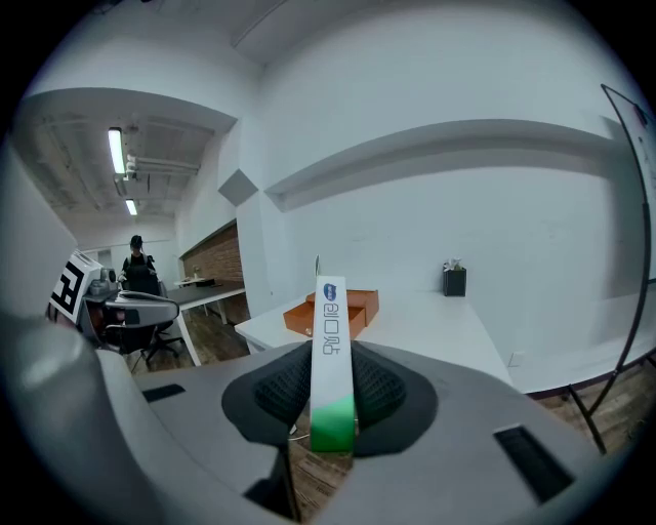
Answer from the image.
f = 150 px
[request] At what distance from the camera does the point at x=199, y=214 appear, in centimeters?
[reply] 236.9 centimeters
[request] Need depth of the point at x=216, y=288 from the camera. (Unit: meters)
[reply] 1.780 meters
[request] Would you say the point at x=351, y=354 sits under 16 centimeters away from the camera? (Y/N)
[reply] Y
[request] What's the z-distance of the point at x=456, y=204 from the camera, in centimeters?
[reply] 66.7 centimeters
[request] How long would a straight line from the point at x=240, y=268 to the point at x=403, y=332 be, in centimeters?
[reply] 212.1 centimeters
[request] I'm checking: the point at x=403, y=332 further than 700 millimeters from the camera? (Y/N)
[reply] N
